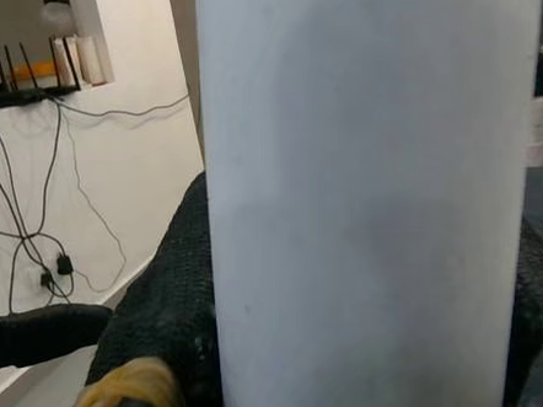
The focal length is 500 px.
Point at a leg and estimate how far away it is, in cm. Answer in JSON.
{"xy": [370, 151], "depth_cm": 5.6}
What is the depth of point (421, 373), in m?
0.058
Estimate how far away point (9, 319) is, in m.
0.242
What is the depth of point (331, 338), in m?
0.057
